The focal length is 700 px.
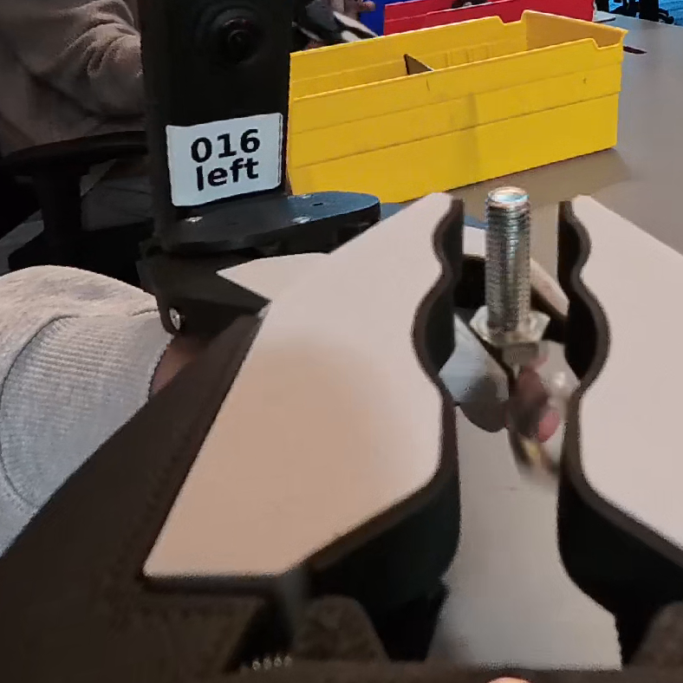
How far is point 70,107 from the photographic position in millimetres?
1047

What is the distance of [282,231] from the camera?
0.222m

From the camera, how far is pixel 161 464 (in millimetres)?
84

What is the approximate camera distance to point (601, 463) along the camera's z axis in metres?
0.073

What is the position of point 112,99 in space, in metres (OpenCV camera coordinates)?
(-0.301, -0.343, 1.028)

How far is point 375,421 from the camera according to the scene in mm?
83

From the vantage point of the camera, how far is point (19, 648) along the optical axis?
70mm

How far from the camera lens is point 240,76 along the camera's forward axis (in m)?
0.237

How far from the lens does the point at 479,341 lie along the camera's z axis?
14.8cm

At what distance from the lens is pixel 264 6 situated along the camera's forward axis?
8.86 inches
